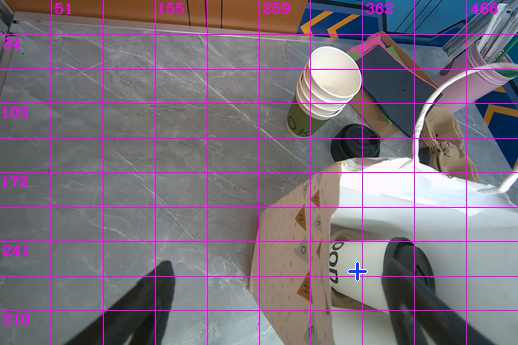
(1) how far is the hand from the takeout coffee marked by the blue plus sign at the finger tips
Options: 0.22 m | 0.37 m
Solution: 0.22 m
